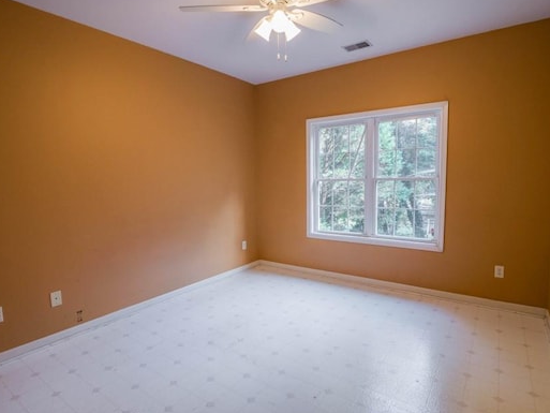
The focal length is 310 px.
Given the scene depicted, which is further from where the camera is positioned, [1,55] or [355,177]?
[355,177]

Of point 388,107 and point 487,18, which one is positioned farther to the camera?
point 388,107

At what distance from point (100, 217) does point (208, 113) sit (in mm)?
1778

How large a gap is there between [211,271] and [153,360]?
5.63 feet

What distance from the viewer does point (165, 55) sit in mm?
3327

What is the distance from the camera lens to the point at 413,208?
3.53 m

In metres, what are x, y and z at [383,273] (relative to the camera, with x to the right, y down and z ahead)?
(1.30, 0.79, 3.69)

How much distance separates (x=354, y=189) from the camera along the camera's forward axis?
395 centimetres

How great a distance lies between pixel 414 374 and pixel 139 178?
293 cm

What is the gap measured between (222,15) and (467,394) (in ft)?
10.6

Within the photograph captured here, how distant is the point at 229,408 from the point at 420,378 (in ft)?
4.11

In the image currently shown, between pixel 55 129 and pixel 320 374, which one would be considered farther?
pixel 55 129

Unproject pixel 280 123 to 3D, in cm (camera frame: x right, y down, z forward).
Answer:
(8, -117, 438)

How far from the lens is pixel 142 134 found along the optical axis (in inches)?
125

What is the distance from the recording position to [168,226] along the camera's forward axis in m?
3.46

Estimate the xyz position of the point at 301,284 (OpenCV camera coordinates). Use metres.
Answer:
(0.34, 0.98, 3.87)

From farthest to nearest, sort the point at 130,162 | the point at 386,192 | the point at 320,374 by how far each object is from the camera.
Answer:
1. the point at 386,192
2. the point at 130,162
3. the point at 320,374

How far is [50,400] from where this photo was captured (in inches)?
74.8

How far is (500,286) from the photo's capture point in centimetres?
304

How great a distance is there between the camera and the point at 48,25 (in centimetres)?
249

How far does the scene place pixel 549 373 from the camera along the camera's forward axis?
6.76 ft

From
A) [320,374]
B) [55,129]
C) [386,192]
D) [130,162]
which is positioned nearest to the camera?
[320,374]

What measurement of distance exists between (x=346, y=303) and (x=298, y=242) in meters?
1.26
